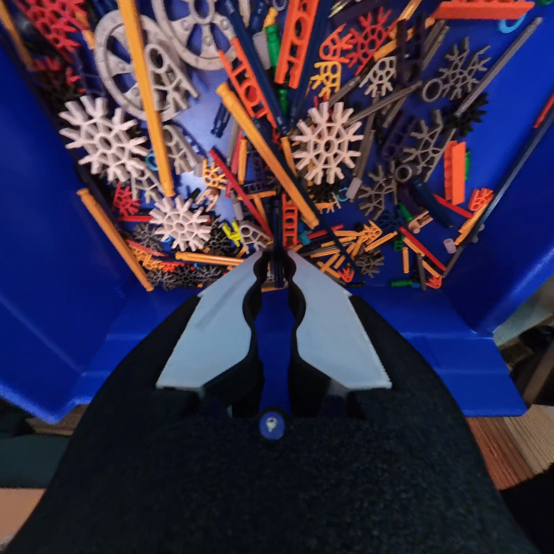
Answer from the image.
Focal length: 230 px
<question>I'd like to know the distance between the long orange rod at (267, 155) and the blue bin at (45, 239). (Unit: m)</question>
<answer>roughly 0.123 m</answer>
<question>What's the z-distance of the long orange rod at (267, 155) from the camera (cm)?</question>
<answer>Approximately 12.1 cm.</answer>
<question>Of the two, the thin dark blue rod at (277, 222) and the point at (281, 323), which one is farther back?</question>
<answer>The farther one is the point at (281, 323).</answer>
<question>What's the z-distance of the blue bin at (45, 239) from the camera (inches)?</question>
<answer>4.7 in from the camera.</answer>
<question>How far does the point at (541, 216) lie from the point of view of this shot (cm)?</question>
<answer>Looks like 13.1 cm.</answer>
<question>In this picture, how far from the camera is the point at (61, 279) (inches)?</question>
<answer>The camera is 5.1 in from the point at (61, 279).</answer>
